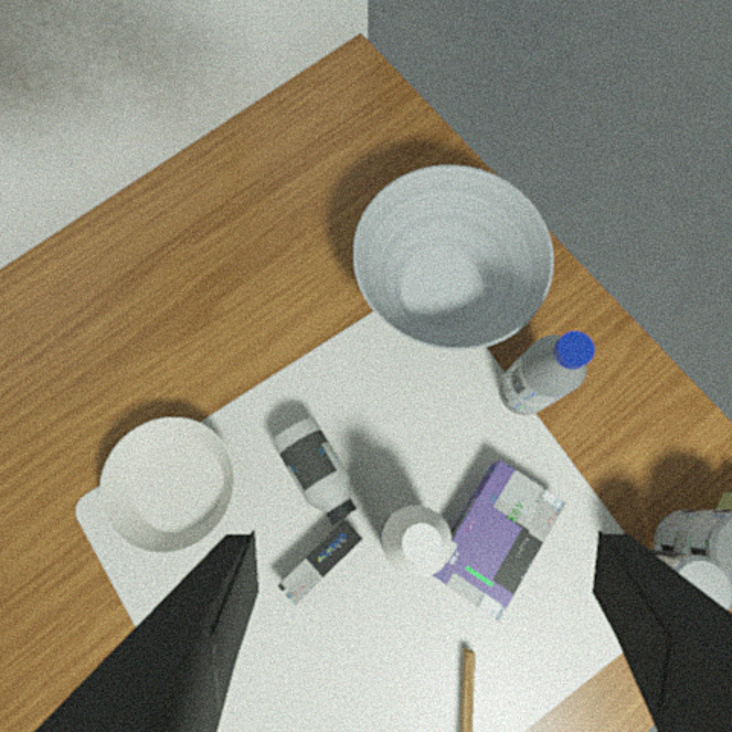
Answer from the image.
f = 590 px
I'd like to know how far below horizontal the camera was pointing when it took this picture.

approx. 76°

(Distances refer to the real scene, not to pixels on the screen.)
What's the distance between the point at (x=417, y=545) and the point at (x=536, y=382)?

approx. 0.183 meters

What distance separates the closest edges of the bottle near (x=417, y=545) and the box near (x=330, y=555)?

approx. 0.017 meters

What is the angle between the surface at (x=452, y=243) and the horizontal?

approx. 57°

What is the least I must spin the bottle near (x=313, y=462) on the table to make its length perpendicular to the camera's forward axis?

approx. 58°

